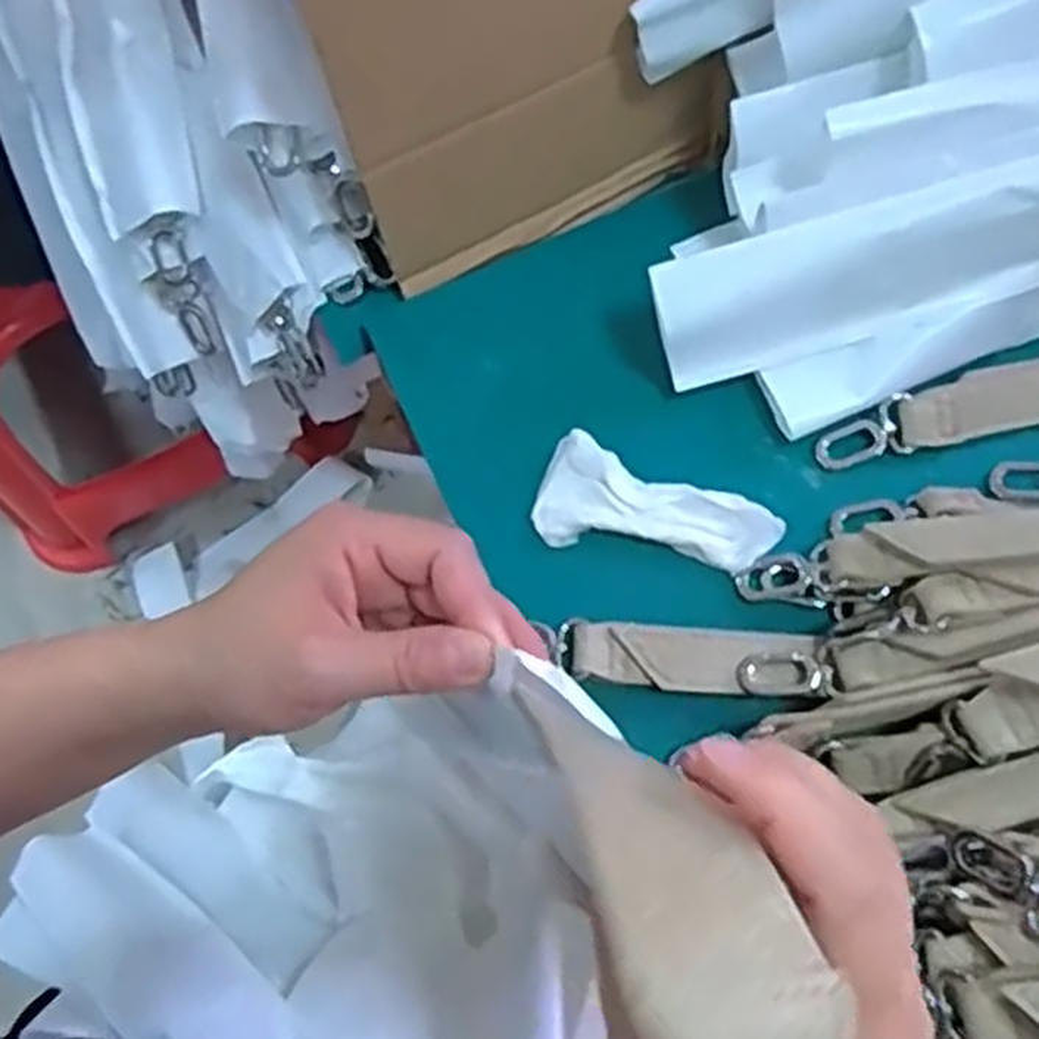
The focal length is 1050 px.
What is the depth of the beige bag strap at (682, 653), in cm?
40.8
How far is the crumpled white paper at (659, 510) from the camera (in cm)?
43.0
